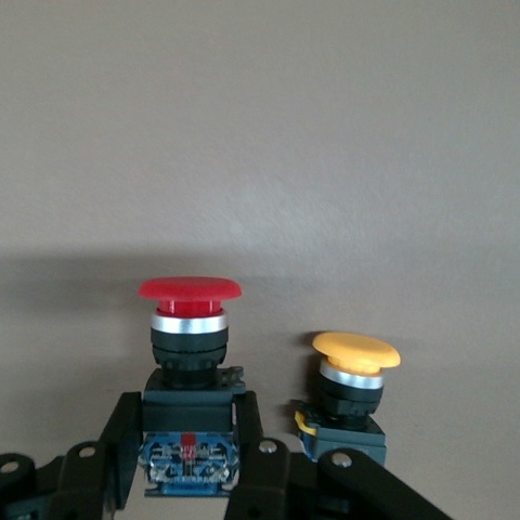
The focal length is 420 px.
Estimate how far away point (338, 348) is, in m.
0.186
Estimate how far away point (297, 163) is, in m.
0.208
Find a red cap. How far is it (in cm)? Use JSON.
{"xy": [186, 297], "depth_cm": 15.1}
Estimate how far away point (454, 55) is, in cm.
21.0
